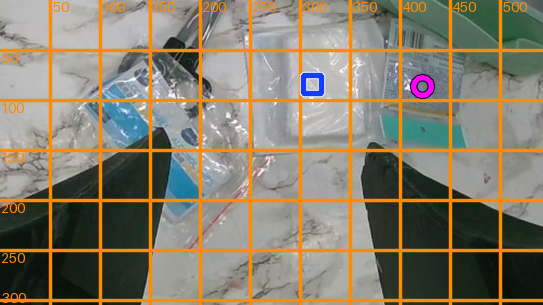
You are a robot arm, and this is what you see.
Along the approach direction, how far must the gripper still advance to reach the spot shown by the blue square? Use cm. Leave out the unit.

12.0

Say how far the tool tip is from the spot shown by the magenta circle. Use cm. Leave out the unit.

21.6

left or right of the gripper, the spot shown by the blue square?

right

